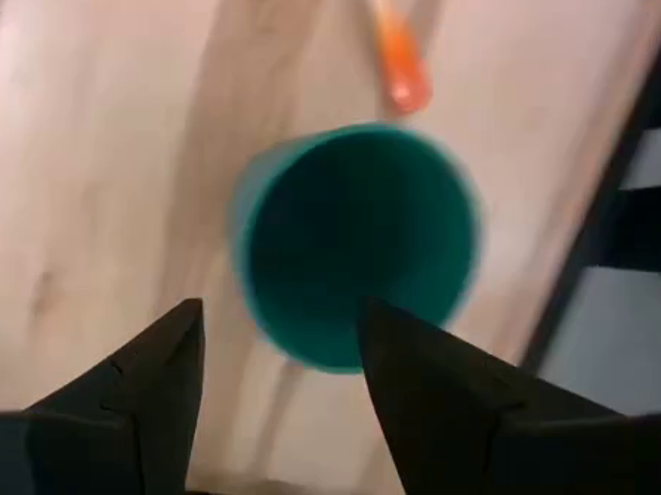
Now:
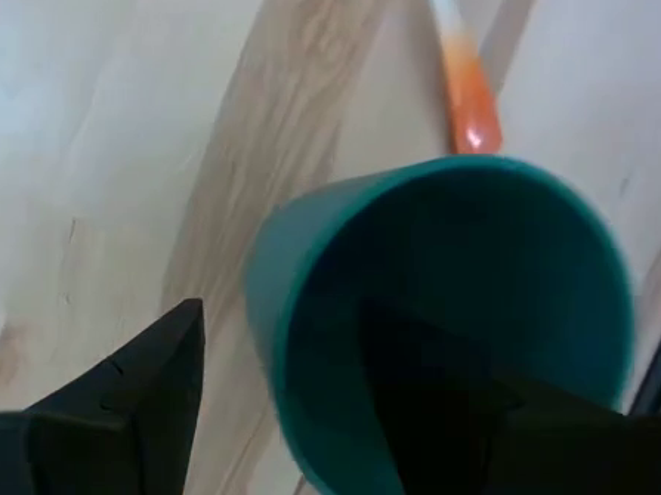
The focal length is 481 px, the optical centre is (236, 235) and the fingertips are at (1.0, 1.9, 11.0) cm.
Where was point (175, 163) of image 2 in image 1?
[161, 135]
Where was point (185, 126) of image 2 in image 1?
[168, 102]
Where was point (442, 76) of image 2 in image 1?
[376, 45]
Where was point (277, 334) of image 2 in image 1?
[244, 263]
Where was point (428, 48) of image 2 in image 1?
[363, 22]
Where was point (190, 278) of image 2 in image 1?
[185, 220]
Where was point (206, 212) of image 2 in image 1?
[191, 168]
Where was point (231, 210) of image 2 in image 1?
[212, 164]
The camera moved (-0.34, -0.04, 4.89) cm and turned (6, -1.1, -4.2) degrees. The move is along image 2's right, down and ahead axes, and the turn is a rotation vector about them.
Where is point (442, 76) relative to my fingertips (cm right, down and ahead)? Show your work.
In image 1: (376, 45)
Lens distortion: small
With the camera's turn undone = (376, 45) rotated by (-6, 1.1, 4.2) degrees = (393, 111)
Shift in x = 393 - 442 = -49 px
Pixels from centre = 393 - 236 = 157 px
Depth = (focal length * move right - pixels from centre * move ahead) / shift = (481 * (-0.34) - 157 * 4.89) / (-49) = (-163.54 - 767.73) / (-49) = -931.27 / (-49) = 19.0 cm
Right of the camera = (x - centre x) * depth / focal length = (442 - 236) * 19.0 / 481 = 8.1 cm
Down from the camera = (y - centre y) * depth / focal length = (76 - 235) * 19.0 / 481 = -6.3 cm
Offset = (right, down, depth) - fingertips = (8.1, -6.3, 19.0) - (1.0, 1.9, 11.0) = (7.1, -8.2, 8.0) cm
Would closing now pinch that exact spot? no
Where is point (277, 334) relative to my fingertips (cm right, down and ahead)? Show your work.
In image 1: (244, 263)
Lens distortion: small
With the camera's turn undone = (244, 263) rotated by (-6, 1.1, 4.2) degrees = (249, 315)
Shift in x = 249 - 277 = -28 px
Pixels from centre = 249 - 236 = 13 px
Depth = (focal length * move right - pixels from centre * move ahead) / shift = (481 * (-0.34) - 13 * 4.89) / (-28) = (-163.54 - 63.57) / (-28) = -227.11 / (-28) = 8.1 cm
Right of the camera = (x - centre x) * depth / focal length = (277 - 236) * 8.1 / 481 = 0.7 cm
Down from the camera = (y - centre y) * depth / focal length = (334 - 235) * 8.1 / 481 = 1.7 cm
Offset = (right, down, depth) - fingertips = (0.7, 1.7, 8.1) - (1.0, 1.9, 11.0) = (-0.3, -0.2, -2.9) cm
Would closing now pinch that exact spot? maybe
